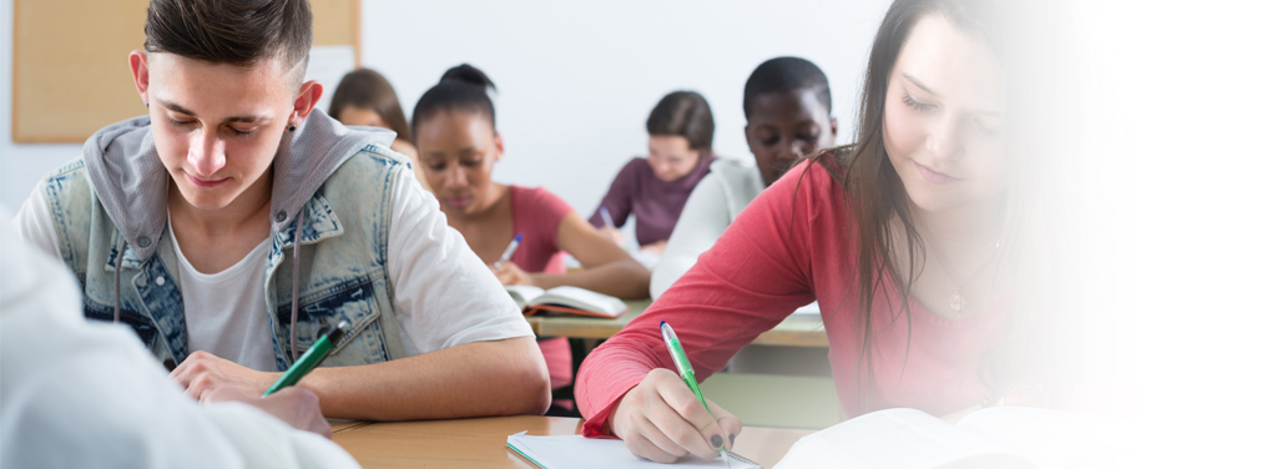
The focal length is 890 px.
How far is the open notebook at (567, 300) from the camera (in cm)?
185.6
